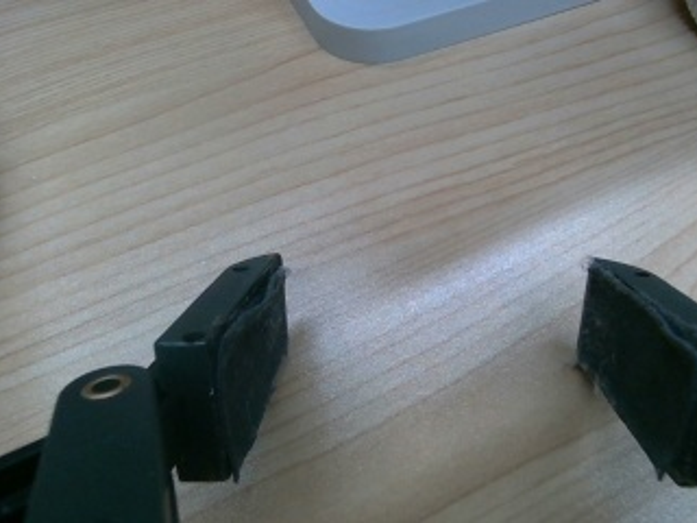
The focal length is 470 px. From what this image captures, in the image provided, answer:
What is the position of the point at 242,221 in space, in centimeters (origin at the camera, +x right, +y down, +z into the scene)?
(-2.7, -1.0, 12.4)

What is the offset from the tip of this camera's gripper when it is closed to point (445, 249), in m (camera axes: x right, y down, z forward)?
(0.004, -0.009, 0.005)

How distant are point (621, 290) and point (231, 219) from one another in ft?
0.302

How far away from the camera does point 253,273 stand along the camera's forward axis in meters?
0.085

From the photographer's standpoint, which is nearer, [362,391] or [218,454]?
[218,454]

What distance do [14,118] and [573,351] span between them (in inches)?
6.65

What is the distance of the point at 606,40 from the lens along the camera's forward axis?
0.152 metres

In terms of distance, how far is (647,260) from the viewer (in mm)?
110

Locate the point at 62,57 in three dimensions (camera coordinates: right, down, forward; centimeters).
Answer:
(-9.3, -6.7, 16.2)

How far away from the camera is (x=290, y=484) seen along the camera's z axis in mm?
93

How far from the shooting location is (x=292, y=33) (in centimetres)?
16.2

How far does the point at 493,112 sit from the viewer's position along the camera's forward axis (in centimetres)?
13.8

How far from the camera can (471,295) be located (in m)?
0.110

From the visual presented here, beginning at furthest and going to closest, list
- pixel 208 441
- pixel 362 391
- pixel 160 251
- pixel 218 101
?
pixel 218 101 → pixel 160 251 → pixel 362 391 → pixel 208 441

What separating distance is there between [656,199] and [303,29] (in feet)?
0.407

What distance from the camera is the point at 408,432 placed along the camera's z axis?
96 mm

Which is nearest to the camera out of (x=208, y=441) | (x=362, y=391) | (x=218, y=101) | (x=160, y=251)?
(x=208, y=441)

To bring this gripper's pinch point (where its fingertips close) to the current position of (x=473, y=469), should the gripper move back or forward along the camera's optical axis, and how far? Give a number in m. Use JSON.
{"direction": "back", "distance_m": 0.020}

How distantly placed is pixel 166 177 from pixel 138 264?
2.7cm

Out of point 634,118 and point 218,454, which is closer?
point 218,454

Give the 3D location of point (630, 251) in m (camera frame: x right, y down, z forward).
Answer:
(0.070, -0.002, 0.112)

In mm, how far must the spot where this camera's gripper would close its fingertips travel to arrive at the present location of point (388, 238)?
17

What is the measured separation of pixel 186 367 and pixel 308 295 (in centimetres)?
5.0

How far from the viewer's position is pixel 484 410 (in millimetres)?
96

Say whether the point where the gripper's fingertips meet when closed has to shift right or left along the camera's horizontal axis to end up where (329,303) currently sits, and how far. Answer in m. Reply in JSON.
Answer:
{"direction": "left", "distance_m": 0.024}

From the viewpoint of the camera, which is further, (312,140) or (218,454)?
(312,140)
